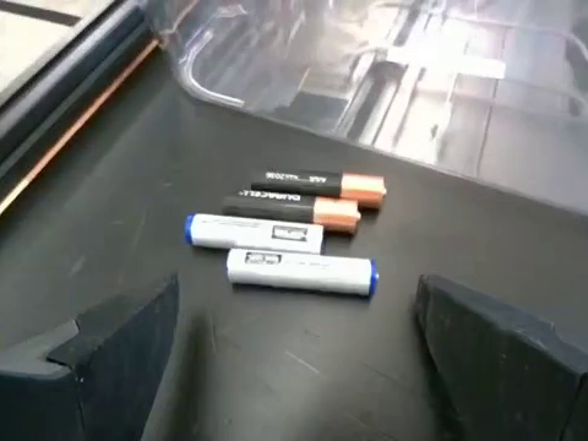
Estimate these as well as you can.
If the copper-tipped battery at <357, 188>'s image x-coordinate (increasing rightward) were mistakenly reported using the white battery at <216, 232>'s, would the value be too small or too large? too small
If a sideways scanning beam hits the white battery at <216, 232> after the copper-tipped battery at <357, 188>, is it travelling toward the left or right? left
